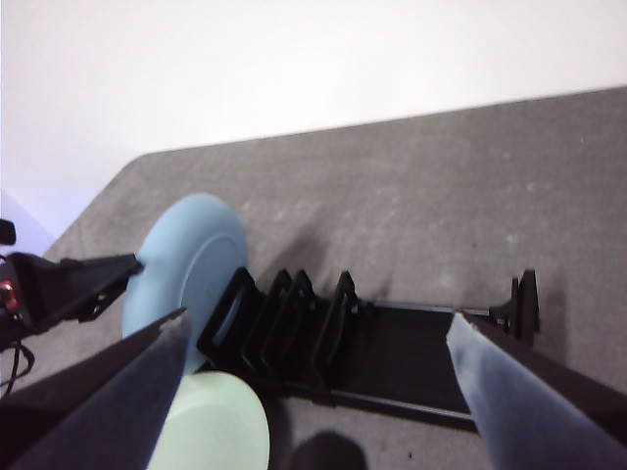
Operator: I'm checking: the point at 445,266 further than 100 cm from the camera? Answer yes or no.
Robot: No
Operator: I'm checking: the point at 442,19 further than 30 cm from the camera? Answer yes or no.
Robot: Yes
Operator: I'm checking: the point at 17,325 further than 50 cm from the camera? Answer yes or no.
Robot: No
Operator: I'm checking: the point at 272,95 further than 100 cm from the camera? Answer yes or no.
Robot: No
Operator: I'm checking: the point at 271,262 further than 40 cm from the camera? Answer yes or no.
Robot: Yes
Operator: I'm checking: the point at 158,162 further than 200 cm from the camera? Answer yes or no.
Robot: No
